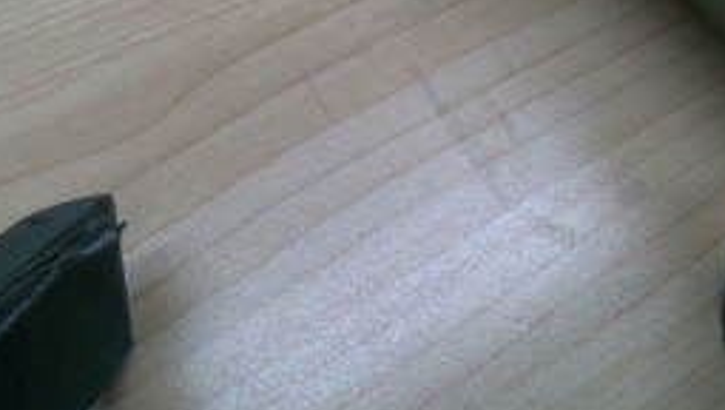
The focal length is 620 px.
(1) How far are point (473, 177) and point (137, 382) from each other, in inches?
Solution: 2.5 in or so.
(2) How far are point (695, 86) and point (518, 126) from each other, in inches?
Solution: 1.4 in or so.
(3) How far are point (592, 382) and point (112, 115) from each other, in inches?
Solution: 3.7 in or so.
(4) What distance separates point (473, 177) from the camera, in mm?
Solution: I'd say 109 mm.
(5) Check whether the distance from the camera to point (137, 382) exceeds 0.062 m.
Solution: Yep
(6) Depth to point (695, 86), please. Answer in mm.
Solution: Around 116 mm.
